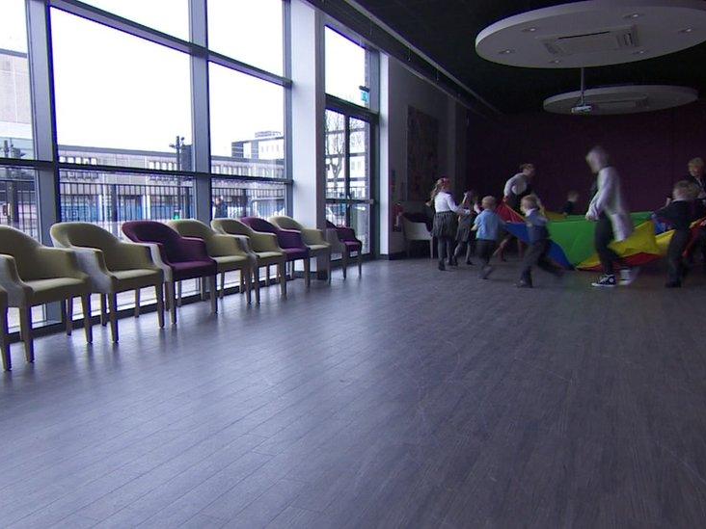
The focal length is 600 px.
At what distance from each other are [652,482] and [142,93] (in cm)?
573

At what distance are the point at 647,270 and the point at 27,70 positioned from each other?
8326 mm

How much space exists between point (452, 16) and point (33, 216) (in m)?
5.15

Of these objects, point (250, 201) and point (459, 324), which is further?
point (250, 201)

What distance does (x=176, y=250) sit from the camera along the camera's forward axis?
225 inches

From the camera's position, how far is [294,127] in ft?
27.4

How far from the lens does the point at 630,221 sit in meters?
6.85

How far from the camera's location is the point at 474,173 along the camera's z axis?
15.3 m

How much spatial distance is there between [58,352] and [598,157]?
572 cm

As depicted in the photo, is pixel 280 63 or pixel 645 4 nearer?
pixel 645 4

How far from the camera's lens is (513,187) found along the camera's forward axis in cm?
950

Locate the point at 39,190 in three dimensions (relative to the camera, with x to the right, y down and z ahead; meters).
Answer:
(-2.57, -0.61, 4.97)

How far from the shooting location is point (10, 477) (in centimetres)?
228

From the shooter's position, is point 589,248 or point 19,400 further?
point 589,248

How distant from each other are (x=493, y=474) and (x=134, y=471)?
4.50 ft

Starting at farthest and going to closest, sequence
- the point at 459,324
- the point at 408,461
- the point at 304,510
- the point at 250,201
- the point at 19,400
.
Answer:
the point at 250,201
the point at 459,324
the point at 19,400
the point at 408,461
the point at 304,510

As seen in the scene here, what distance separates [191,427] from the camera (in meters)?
2.78

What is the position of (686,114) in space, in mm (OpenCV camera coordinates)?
(7421, -3349, 13290)

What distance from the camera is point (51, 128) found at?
4931 millimetres

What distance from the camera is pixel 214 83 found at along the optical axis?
697cm

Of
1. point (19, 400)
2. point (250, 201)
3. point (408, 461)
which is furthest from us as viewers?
point (250, 201)

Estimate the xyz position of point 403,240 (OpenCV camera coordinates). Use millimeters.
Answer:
(983, -466, 11627)

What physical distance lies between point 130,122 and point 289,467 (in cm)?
470
